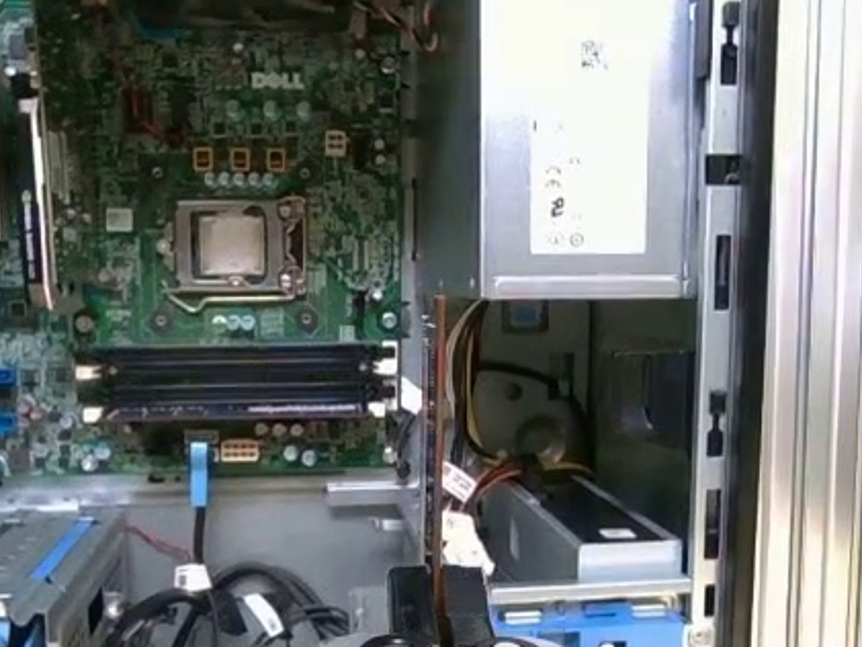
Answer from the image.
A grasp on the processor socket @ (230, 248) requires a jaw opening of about 50mm.
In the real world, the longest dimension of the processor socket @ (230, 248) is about 72mm.
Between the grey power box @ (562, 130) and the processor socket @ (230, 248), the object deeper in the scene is the processor socket.
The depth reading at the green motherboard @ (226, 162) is 413mm.
